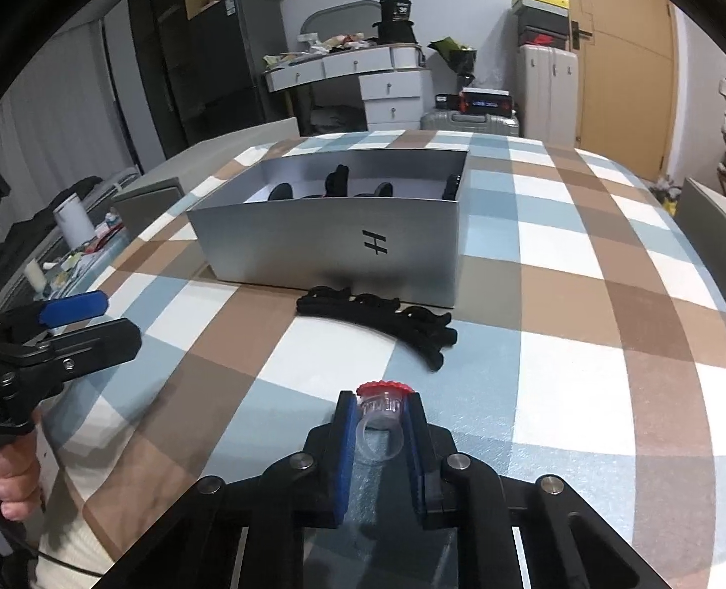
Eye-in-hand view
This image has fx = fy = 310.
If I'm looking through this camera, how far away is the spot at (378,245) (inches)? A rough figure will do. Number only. 6
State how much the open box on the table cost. Can't tell from the photo.
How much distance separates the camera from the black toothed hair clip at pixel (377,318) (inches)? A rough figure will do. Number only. 6
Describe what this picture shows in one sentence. Gripper jaws hold a small clear item with a red top over a checked tablecloth, near a black clip-like object and a silver-grey box with black items inside, in a cluttered room.
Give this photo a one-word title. Grasping
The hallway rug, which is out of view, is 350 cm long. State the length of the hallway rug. The hallway rug is 350 cm long.
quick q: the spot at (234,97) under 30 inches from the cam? no
